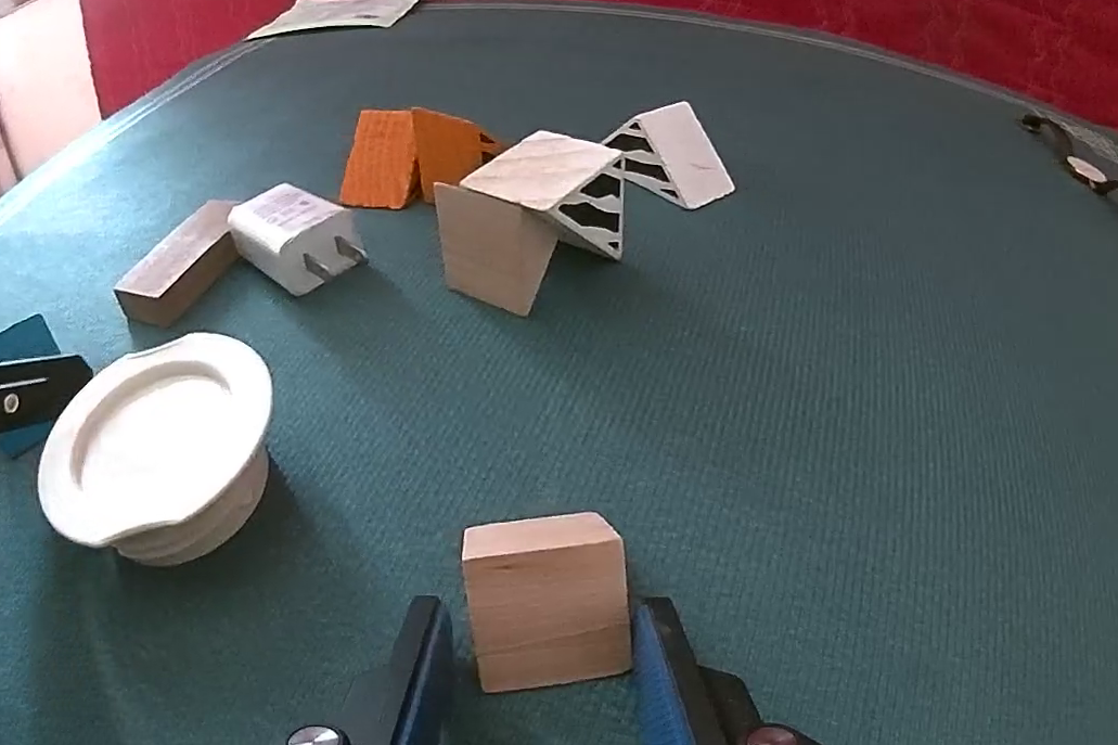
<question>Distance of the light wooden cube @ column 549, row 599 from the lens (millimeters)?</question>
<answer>119 mm</answer>
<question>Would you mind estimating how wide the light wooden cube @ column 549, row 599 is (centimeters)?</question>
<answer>2.9 cm</answer>
